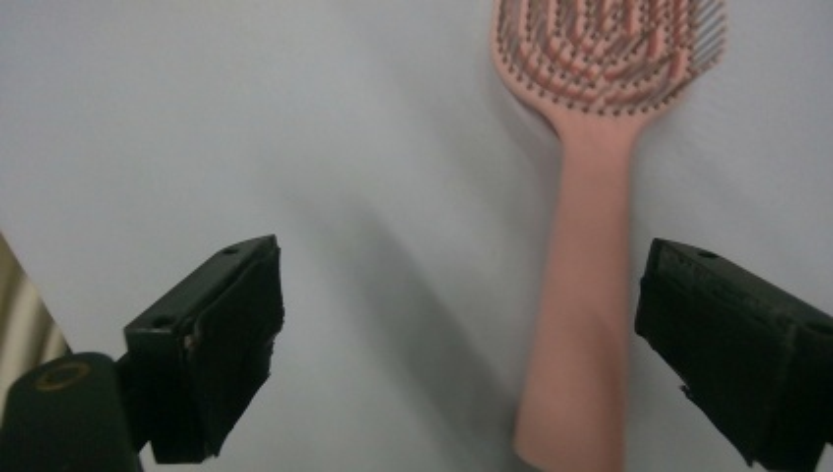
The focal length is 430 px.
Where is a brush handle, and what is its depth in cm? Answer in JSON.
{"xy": [570, 415], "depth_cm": 11.4}
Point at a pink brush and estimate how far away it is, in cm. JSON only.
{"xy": [600, 59], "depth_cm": 14.0}
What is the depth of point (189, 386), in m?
0.06
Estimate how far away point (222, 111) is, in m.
0.16
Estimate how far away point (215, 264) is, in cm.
7.8
